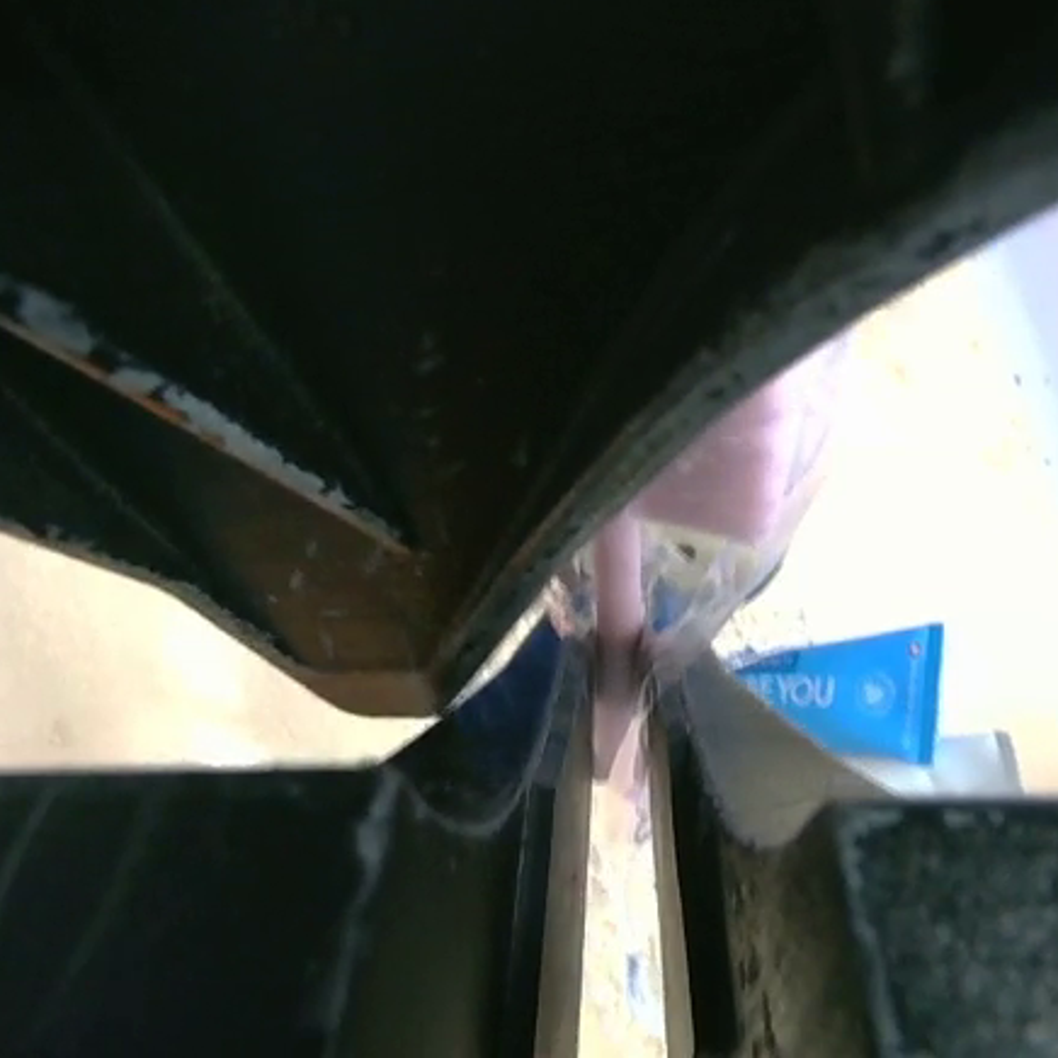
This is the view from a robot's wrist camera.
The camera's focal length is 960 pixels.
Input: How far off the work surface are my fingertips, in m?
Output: 0.231
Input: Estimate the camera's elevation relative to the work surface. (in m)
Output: 0.357
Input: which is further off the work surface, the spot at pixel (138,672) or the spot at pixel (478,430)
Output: spot at pixel (478,430)
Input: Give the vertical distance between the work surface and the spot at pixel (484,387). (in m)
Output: 0.286
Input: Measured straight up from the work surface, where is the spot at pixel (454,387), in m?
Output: 0.284
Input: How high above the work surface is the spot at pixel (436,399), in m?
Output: 0.282
